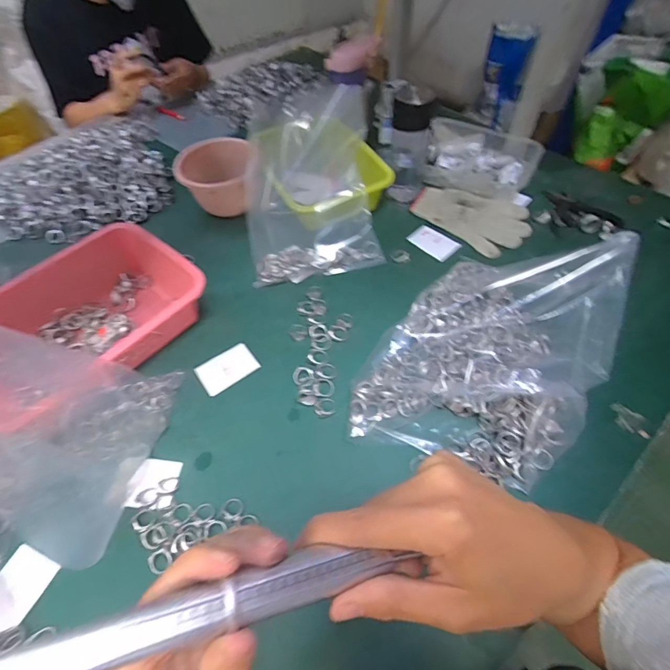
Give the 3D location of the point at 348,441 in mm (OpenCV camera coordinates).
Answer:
(16, 129, 473)

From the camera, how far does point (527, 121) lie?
79.1 cm

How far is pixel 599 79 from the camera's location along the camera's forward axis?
1687 mm

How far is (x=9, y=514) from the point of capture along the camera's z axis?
1.413ft

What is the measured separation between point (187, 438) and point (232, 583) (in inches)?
14.27

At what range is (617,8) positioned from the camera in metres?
1.580

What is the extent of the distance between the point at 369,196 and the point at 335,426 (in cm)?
43.4

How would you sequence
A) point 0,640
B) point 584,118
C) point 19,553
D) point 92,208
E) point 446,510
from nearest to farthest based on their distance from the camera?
1. point 446,510
2. point 0,640
3. point 19,553
4. point 92,208
5. point 584,118

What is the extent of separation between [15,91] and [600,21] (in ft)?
7.549

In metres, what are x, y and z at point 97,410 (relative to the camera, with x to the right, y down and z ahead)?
(-0.295, 0.094, 0.486)

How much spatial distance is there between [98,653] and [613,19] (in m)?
2.374

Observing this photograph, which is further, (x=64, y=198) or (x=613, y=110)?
(x=613, y=110)

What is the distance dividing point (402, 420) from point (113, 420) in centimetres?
35.8

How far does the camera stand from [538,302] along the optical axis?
52.3 centimetres

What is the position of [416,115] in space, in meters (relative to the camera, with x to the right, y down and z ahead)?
(0.134, -0.359, 0.640)

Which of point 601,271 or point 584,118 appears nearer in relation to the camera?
point 601,271

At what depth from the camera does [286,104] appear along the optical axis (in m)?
0.962

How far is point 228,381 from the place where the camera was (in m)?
0.533

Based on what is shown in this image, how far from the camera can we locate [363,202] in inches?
25.94

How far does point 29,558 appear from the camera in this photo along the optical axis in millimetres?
417

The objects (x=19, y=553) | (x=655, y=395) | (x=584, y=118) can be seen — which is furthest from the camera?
(x=584, y=118)

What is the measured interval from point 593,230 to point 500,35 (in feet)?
6.541

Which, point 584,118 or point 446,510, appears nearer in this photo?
point 446,510
